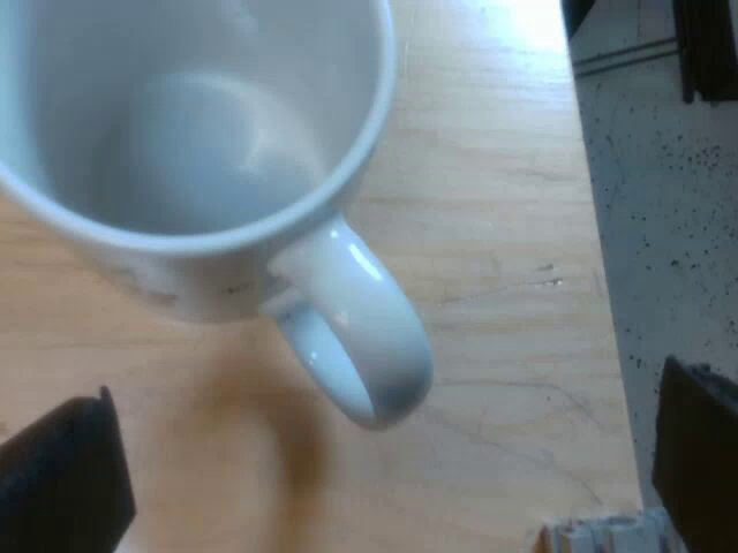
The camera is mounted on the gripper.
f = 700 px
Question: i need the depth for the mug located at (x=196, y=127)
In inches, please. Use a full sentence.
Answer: The depth of the mug located at (x=196, y=127) is 8.8 in.

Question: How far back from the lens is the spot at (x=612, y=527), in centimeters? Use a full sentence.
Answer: The distance from the camera to the spot at (x=612, y=527) is 21.4 cm.

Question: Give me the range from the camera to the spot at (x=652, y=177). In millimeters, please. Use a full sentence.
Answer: The camera is separated from the spot at (x=652, y=177) by 1170 mm.

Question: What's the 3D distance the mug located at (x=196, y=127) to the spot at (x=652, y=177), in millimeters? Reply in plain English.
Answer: Straight-line distance, the mug located at (x=196, y=127) to the spot at (x=652, y=177): 1082 mm.

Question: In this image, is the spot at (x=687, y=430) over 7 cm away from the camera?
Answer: Yes.

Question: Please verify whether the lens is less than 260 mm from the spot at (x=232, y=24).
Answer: Yes.

